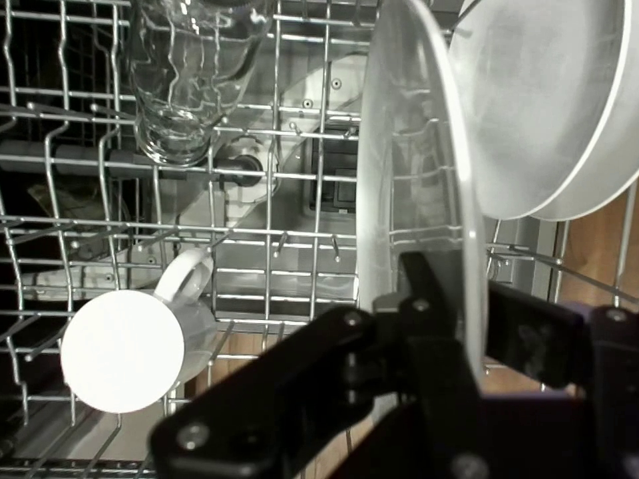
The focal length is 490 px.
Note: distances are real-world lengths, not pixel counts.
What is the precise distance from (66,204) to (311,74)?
233mm

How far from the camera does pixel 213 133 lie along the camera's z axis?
40.8 centimetres

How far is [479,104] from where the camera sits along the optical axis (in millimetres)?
370

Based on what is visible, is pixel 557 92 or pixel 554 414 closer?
pixel 554 414

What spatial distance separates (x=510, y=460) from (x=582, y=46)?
26.3cm

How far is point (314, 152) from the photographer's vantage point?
424 millimetres

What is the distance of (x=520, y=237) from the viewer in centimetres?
42.7

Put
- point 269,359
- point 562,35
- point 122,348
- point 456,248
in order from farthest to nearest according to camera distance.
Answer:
point 122,348
point 562,35
point 456,248
point 269,359

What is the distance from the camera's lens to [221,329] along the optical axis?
1.453ft

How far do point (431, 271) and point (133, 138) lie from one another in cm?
33.3

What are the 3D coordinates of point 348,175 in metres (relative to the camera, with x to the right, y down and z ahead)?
(0.025, -0.054, 0.415)

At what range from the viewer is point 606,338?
10.7 cm

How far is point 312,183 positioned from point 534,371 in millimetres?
332

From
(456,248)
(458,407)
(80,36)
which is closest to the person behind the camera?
(458,407)

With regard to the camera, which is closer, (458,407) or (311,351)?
(458,407)

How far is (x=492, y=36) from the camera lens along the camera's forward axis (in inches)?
13.95

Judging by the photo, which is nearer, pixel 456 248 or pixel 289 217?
pixel 456 248

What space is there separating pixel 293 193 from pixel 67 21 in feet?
0.732

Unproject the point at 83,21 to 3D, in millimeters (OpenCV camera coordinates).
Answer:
(-187, -174, 403)

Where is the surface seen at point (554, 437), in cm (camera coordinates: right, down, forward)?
(4.1, 3.5, 8.3)

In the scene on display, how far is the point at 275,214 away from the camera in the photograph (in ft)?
1.439

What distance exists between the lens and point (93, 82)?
42.6 centimetres

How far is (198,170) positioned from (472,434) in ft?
1.151
